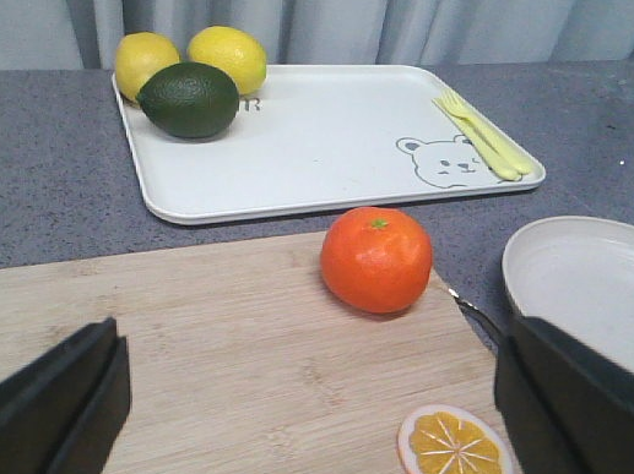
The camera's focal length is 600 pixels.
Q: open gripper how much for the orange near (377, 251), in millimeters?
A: about 66 millimeters
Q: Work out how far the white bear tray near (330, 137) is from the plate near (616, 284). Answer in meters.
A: about 0.280 meters
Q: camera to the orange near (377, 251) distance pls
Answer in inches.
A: about 13.9 inches
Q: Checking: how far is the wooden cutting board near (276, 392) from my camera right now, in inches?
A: about 12.7 inches
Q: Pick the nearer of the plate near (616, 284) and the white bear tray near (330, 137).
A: the plate
